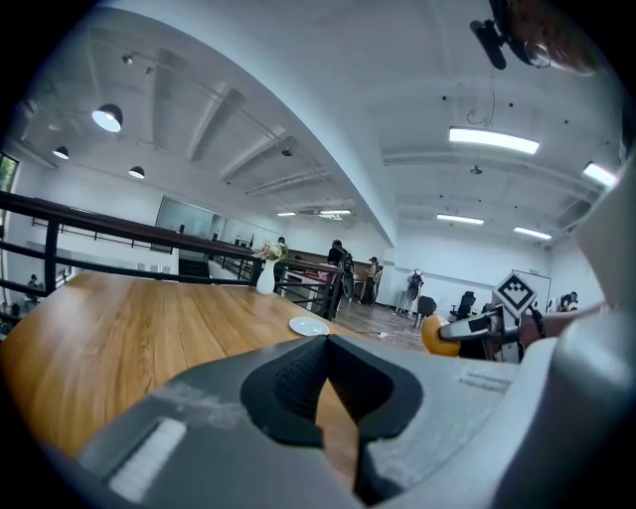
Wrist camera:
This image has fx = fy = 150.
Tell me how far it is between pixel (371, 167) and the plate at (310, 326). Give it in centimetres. 258
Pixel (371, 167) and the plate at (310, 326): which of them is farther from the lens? pixel (371, 167)
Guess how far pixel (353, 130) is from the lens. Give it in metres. 1.64
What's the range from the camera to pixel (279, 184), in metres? 4.44
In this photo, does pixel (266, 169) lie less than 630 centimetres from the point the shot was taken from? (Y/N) Y.
